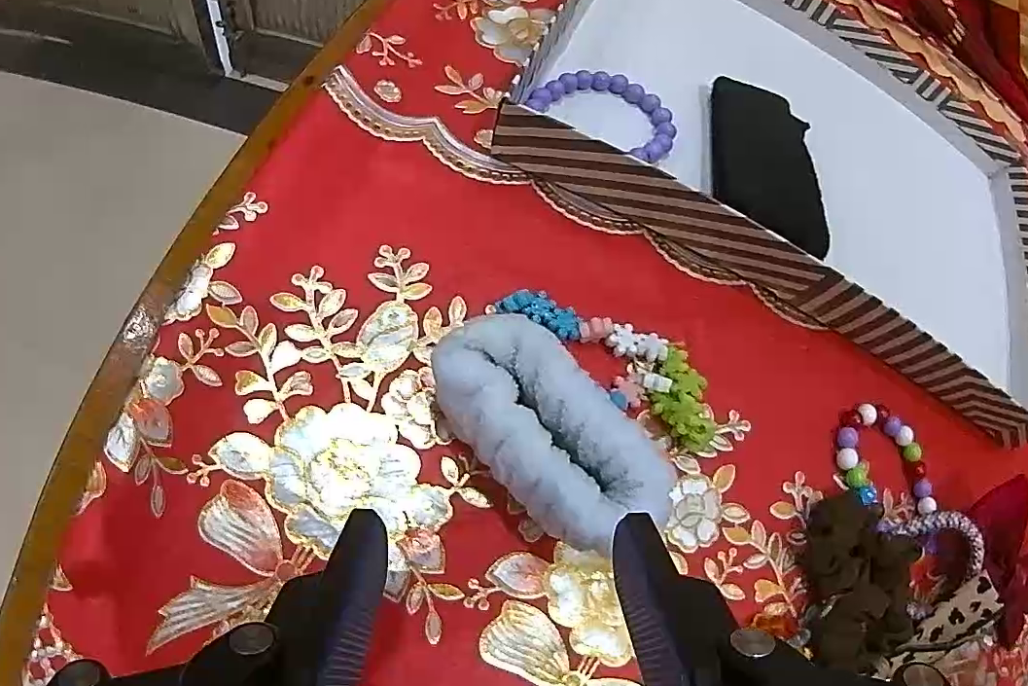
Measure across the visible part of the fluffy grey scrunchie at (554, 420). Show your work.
Real size ≈ 3.9 cm
Edge pixels: (499, 482), (599, 387)
Size in pixels = √((599 − 499)² + (482 − 387)²) = 138 px
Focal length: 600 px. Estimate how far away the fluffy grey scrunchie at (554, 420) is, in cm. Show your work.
Depth = focal length × real size ÷ size in pixels = 600 × 3.9 ÷ 138 = 17.0 cm
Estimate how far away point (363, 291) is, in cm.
21.6
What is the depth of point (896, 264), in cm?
26.6
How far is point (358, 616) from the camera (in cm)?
9.4
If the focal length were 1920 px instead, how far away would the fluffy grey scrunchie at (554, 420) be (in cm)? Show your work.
Depth = focal length × real size ÷ size in pixels = 1920 × 3.9 ÷ 138 = 54.3 cm
